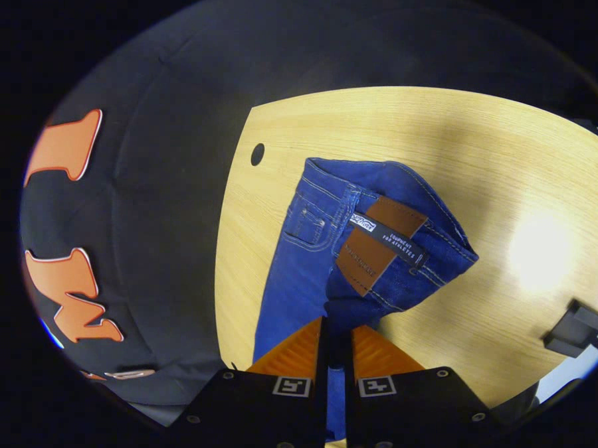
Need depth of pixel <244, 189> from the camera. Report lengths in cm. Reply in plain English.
The camera is separated from pixel <244, 189> by 48.1 centimeters.
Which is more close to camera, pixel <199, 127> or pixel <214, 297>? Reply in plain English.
Of pixel <199, 127> and pixel <214, 297>, the camera is closer to pixel <199, 127>.
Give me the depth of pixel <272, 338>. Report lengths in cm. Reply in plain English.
The distance between the lens and pixel <272, 338> is 37.2 centimeters.
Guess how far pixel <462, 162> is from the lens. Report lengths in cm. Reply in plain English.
Pixel <462, 162> lies at roughly 14.8 centimeters from the camera.
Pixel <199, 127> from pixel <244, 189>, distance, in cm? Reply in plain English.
The segment joining pixel <199, 127> and pixel <244, 189> has a length of 22.4 centimeters.
